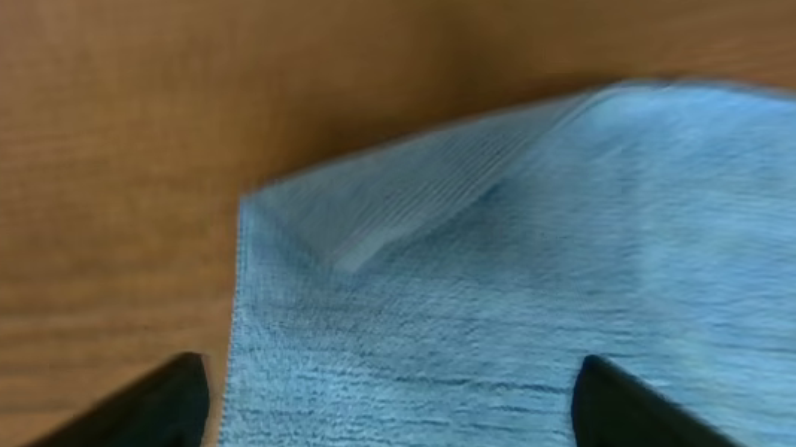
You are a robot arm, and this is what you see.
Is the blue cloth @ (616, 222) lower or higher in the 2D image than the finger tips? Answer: higher
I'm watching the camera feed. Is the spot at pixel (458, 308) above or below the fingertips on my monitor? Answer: above
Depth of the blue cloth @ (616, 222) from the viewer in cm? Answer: 18.2 centimetres
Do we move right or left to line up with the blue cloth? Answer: right
